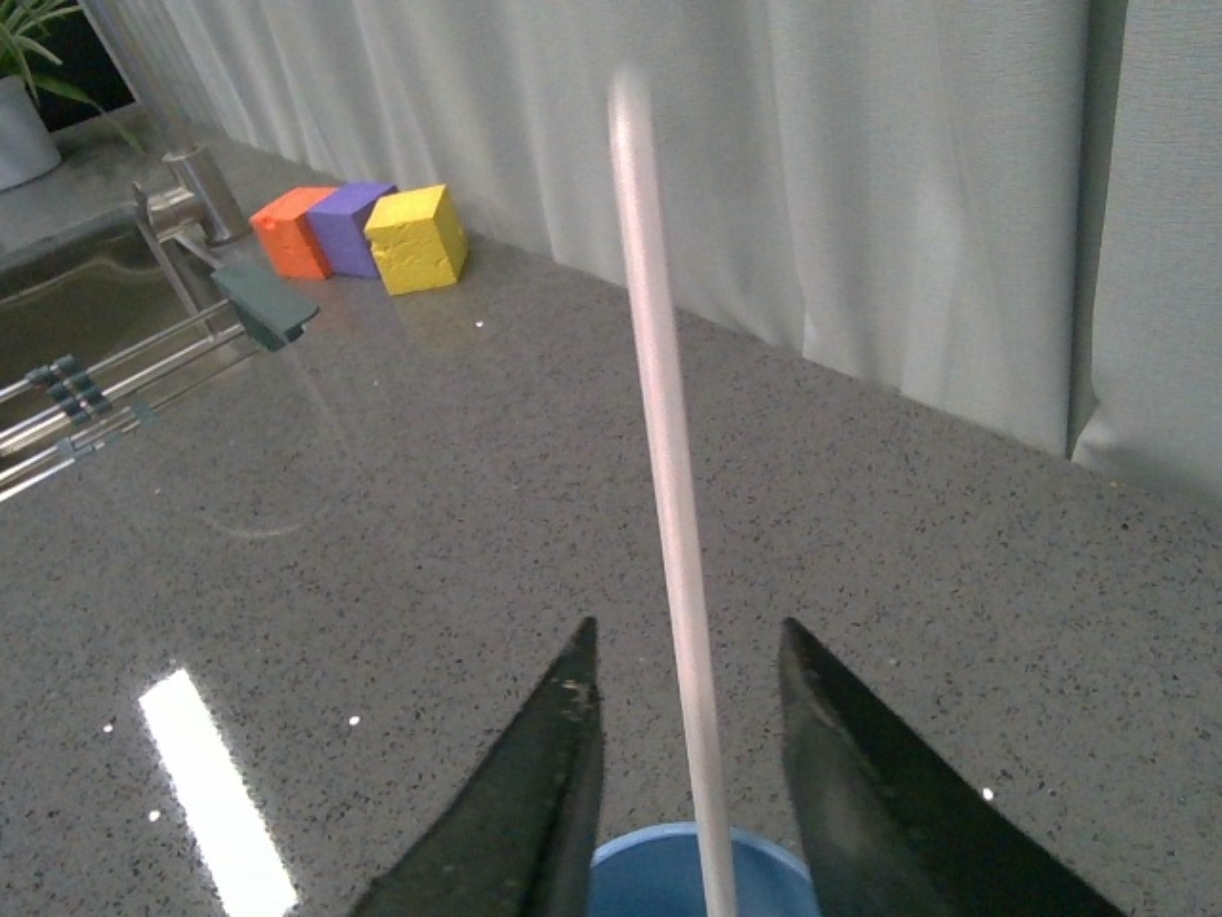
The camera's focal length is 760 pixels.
Robot gripper fingers open to 3.2 cm: is the yellow block @ (x=413, y=230) too wide to fit between them? (yes/no) Answer: yes
What should the robot do to move the purple block @ (x=337, y=218) to where the yellow block @ (x=413, y=230) is? Give the distances along the camera's left/right, up/down and forward/back. Answer: 7.1 cm right, 1.9 cm down, 3.0 cm back
